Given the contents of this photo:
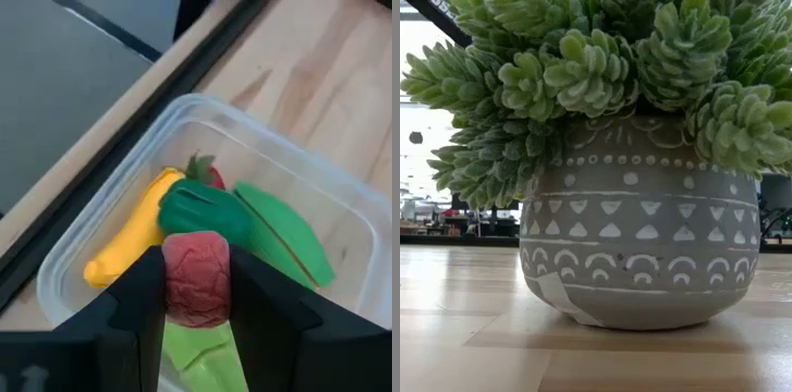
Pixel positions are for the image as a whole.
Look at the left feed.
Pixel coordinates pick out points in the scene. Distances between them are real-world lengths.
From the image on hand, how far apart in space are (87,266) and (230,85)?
22.9 centimetres

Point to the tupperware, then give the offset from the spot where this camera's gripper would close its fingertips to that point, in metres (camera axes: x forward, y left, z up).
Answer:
[383, 242], offset (0.119, -0.116, -0.008)

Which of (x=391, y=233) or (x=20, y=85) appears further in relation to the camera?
(x=20, y=85)

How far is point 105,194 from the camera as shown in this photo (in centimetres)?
19.6

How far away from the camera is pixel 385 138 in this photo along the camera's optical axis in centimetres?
35.8

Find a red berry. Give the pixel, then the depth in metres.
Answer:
(196, 279), 0.093 metres

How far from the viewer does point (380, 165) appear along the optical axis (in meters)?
0.342

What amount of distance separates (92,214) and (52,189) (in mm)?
81

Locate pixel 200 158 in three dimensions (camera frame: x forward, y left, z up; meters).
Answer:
(0.260, -0.003, 0.027)

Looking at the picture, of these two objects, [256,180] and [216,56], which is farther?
[216,56]

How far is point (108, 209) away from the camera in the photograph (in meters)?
0.202

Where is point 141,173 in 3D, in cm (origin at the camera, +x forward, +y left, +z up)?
(22.9, 3.6, 1.5)

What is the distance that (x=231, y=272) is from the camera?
95 mm

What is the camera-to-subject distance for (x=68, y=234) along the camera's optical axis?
177mm

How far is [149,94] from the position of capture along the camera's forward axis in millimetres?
300

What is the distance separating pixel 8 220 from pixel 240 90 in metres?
0.236

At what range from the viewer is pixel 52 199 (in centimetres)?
24.7

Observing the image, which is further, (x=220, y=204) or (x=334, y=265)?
(x=334, y=265)

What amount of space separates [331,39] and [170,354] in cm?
38.0
